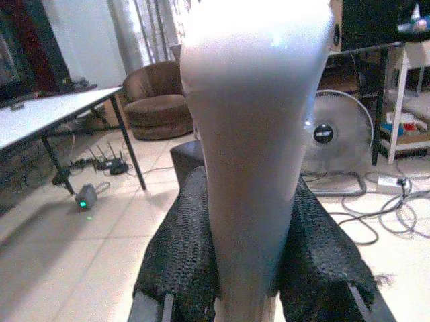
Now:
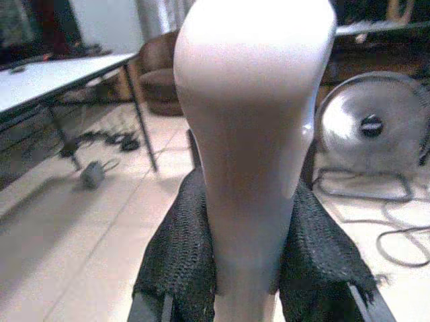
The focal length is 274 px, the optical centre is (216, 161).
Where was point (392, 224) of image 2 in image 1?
[348, 214]
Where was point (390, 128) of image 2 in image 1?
[339, 134]
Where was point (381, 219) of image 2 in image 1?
[340, 210]
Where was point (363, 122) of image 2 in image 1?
[316, 131]
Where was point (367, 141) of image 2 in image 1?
[321, 147]
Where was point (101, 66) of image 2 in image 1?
[93, 99]
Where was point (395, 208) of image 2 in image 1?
[350, 201]
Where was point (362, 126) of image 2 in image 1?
[316, 134]
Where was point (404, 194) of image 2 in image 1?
[358, 189]
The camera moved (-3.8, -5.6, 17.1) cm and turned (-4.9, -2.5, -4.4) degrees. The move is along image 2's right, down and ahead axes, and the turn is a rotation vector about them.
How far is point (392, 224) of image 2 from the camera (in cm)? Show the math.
In image 1: (348, 214)
Lens distortion: small
Without the rotation = (348, 214) rotated by (4.9, 2.5, 4.4) degrees = (357, 201)
Parallax in x = 357 - 392 = -35 px
Pixels from centre = 357 - 216 = 141 px
Depth = (focal length × move right - pixels from centre × move ahead) / parallax = (274 × (-3.8) - 141 × 17.1) / (-35) = (-1041.2 - 2411.1) / (-35) = -3452.3 / (-35) = 98.6 cm
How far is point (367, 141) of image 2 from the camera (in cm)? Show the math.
In image 1: (321, 147)
Lens distortion: small
Without the rotation = (321, 147) rotated by (4.9, 2.5, 4.4) degrees = (337, 132)
Parallax in x = 337 - 367 = -30 px
Pixels from centre = 337 - 216 = 121 px
Depth = (focal length × move right - pixels from centre × move ahead) / parallax = (274 × (-3.8) - 121 × 17.1) / (-30) = (-1041.2 - 2069.1) / (-30) = -3110.3 / (-30) = 103.7 cm
